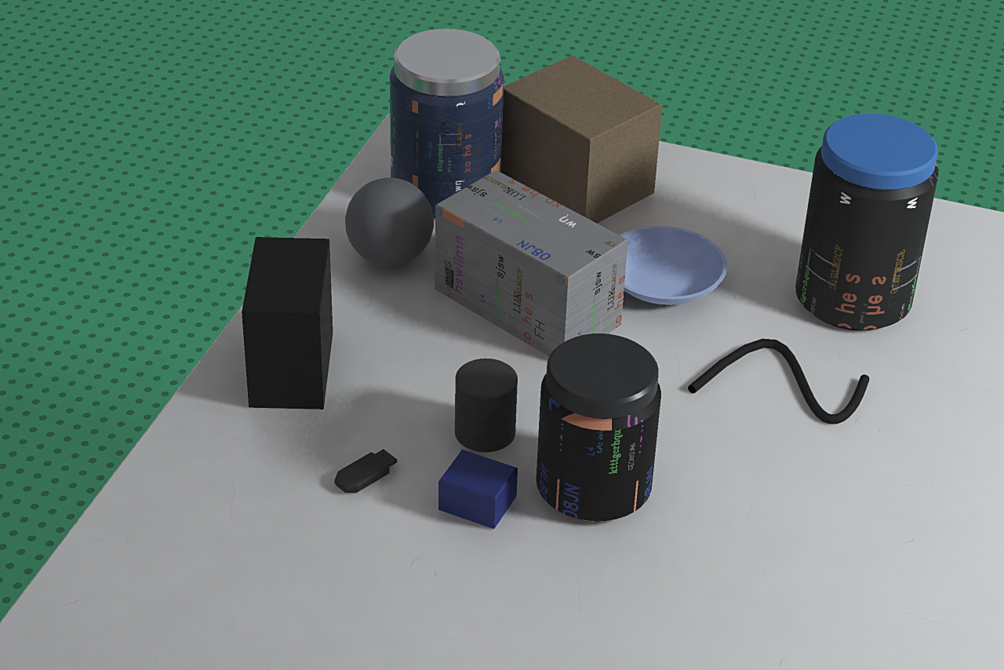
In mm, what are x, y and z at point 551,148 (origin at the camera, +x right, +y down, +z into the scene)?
(38, -144, 1467)

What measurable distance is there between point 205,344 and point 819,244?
152.2cm

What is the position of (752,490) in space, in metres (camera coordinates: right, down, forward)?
(0.165, 0.103, 1.250)

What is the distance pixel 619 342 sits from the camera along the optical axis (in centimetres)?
120.3

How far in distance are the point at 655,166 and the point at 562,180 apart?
8.2cm

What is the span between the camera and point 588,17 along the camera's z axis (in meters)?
3.516

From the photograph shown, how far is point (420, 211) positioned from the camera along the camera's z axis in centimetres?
140.0

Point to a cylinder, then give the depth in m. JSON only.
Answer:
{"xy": [485, 405], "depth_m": 1.245}

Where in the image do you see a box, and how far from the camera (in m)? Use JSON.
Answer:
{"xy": [288, 322], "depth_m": 1.255}

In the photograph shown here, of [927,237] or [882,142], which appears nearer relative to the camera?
[882,142]

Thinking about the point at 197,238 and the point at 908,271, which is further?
the point at 197,238

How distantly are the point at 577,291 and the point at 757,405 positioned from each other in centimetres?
14.8

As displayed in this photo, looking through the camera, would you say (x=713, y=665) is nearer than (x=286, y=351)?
Yes

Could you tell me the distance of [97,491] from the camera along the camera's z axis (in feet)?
8.139

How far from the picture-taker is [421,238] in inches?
55.31

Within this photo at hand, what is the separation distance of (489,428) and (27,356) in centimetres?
158.5

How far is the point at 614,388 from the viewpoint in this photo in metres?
1.167

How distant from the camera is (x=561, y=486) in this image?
3.959ft

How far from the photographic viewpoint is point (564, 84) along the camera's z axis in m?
1.489
